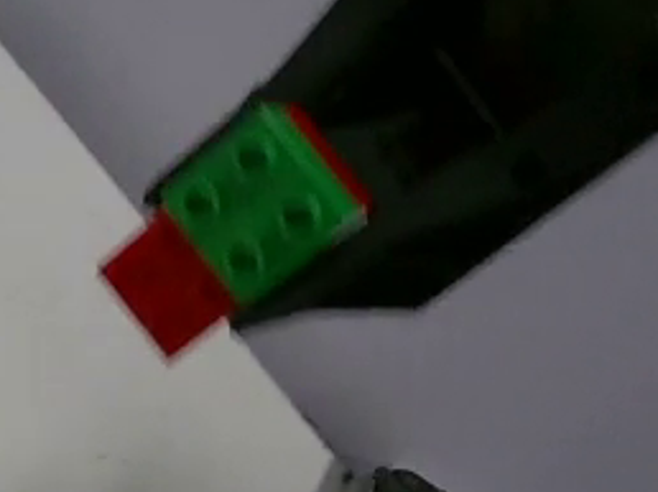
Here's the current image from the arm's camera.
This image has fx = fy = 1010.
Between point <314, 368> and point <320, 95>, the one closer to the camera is point <320, 95>.
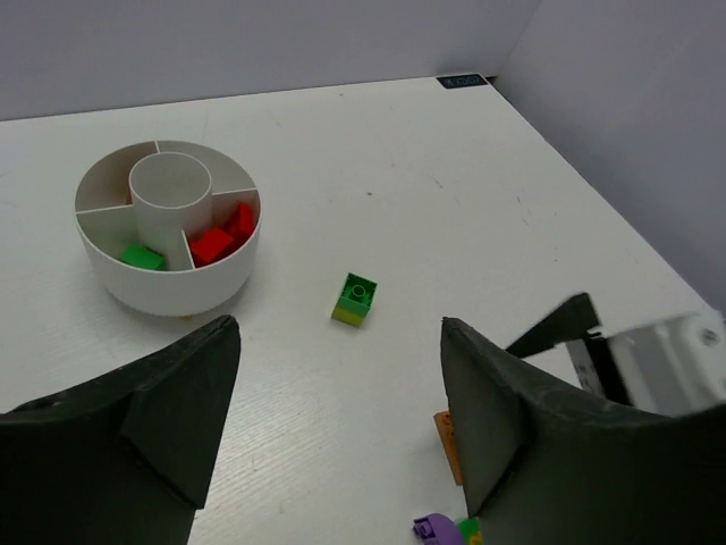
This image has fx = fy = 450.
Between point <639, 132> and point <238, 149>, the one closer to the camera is point <238, 149>.
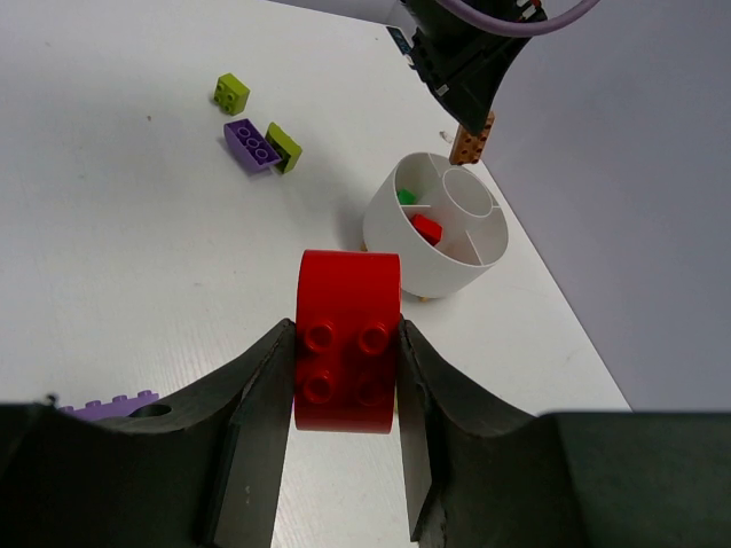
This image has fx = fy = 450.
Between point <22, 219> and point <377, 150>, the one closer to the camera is point <22, 219>.
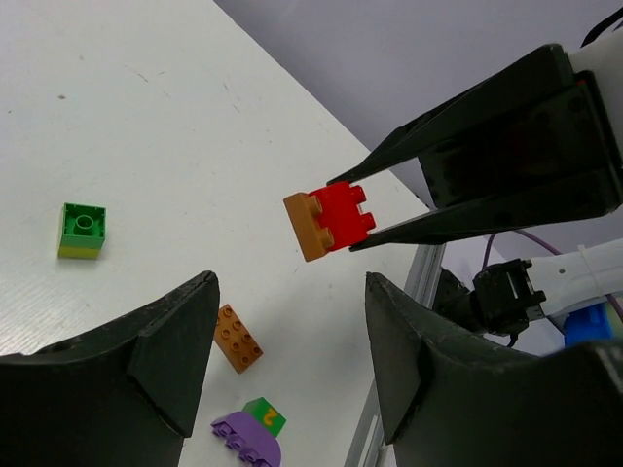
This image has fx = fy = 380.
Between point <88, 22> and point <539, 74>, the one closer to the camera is point <539, 74>.
